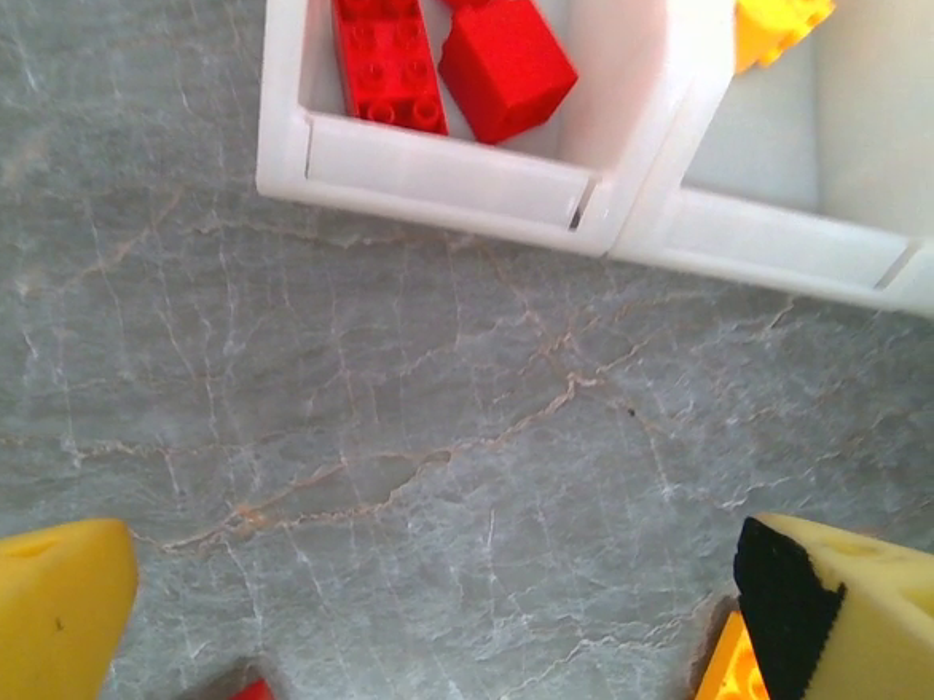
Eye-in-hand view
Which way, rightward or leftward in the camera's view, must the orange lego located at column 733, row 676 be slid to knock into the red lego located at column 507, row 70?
leftward
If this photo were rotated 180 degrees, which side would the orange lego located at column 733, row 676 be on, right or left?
left
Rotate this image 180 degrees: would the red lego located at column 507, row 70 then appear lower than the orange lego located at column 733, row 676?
yes
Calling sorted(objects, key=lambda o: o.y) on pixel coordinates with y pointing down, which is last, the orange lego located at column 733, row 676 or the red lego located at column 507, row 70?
the orange lego
